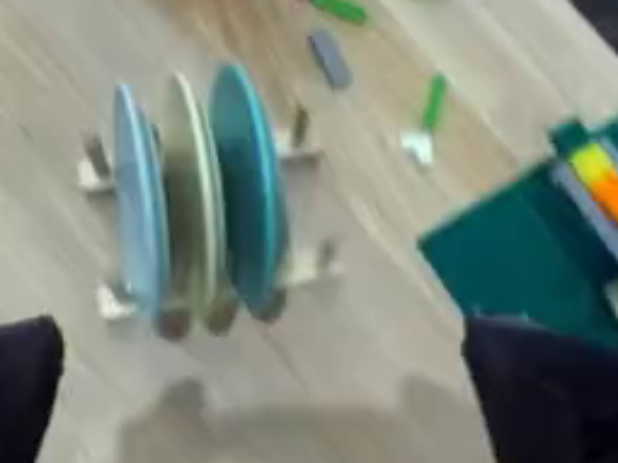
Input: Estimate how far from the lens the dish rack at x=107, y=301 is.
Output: 44.8 cm.
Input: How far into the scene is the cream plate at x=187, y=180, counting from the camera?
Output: 36.4 cm.
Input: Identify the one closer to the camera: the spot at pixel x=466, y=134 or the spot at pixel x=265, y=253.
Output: The spot at pixel x=265, y=253.
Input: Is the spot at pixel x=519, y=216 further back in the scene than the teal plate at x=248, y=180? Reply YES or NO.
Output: YES.
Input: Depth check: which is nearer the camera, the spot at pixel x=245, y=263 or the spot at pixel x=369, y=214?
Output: The spot at pixel x=245, y=263.
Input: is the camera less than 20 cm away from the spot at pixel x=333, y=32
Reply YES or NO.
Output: NO.
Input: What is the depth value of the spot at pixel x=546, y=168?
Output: 49.4 cm.
